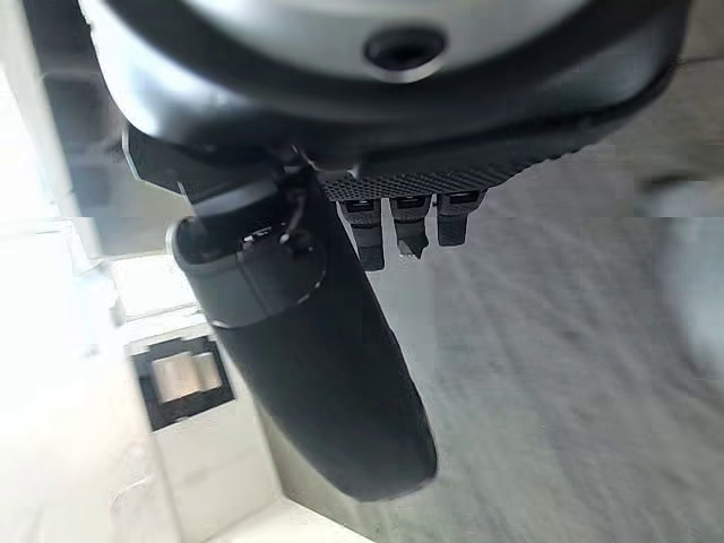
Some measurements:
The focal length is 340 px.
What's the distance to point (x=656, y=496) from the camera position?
I'd estimate 57.6 cm.
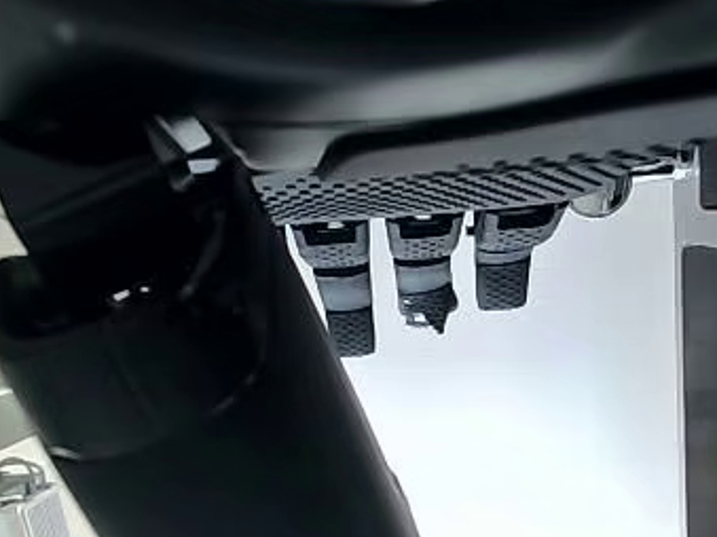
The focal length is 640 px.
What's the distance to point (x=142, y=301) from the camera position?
I'd estimate 5.5 cm.
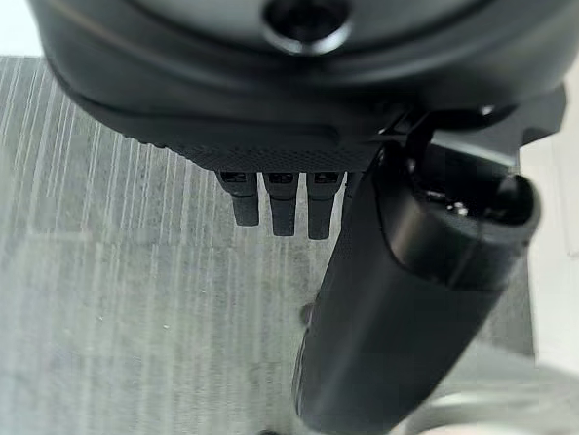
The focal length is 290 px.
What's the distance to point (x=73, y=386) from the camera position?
I'd estimate 54.9 cm.
